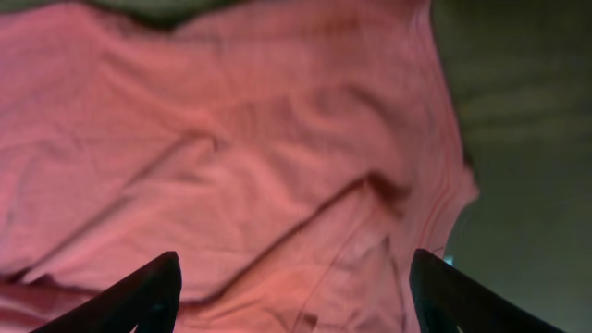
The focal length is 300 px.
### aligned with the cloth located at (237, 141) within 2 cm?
no

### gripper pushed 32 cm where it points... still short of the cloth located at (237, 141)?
no

